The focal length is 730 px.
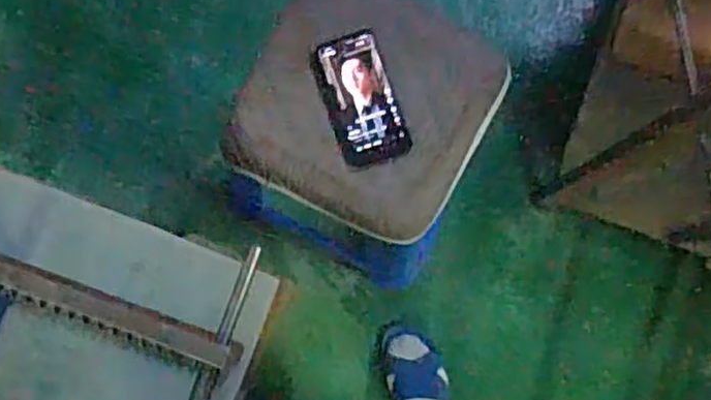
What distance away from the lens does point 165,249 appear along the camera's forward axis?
857 millimetres

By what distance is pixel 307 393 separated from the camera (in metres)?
1.334

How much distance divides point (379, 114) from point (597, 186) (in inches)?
22.46

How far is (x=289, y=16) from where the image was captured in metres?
0.913

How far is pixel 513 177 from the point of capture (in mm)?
1369

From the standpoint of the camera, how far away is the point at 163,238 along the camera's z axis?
0.868m

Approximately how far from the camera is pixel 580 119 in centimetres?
131.6

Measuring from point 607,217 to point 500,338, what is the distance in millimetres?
294

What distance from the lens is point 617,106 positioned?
1.282m

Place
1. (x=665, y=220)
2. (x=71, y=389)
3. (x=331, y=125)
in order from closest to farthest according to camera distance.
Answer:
1. (x=71, y=389)
2. (x=331, y=125)
3. (x=665, y=220)

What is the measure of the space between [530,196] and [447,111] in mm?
488

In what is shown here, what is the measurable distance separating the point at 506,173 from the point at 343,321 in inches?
16.14

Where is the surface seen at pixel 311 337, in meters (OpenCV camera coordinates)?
(-0.084, 0.256, 1.337)

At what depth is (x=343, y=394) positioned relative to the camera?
133.4 centimetres

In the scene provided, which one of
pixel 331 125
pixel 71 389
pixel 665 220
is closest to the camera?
pixel 71 389

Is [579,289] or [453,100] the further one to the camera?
[579,289]

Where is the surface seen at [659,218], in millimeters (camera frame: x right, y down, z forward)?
(515, 33, 1274)

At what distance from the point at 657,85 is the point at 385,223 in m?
0.596

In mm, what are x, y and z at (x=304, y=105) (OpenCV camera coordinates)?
(-66, -117, 916)

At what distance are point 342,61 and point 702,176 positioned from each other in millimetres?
641

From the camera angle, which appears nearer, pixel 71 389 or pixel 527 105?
pixel 71 389

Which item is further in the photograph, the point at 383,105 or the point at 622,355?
the point at 622,355

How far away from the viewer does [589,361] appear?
1354mm
